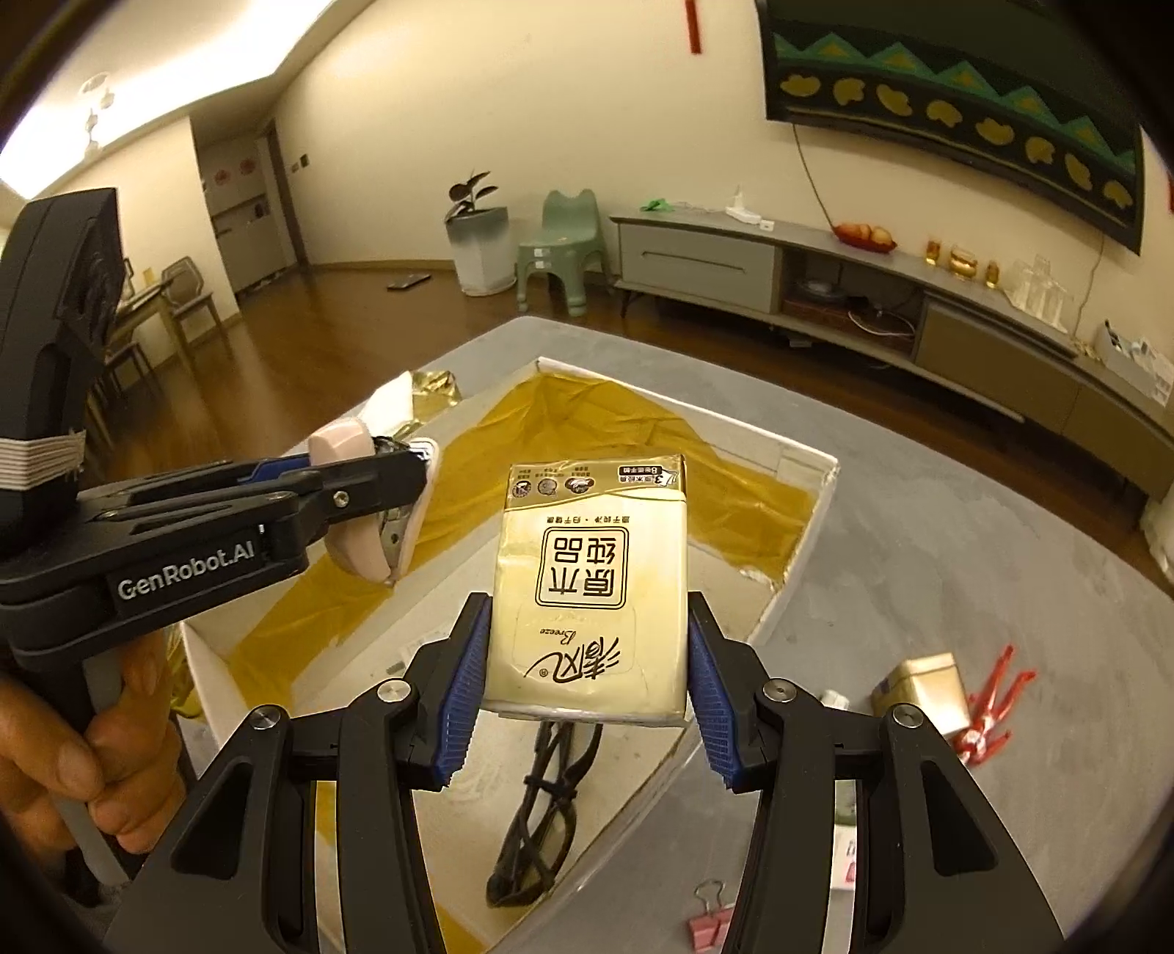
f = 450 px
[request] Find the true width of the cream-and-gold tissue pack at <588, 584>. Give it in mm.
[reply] around 49 mm
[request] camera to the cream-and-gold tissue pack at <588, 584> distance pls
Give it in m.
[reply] around 0.110 m
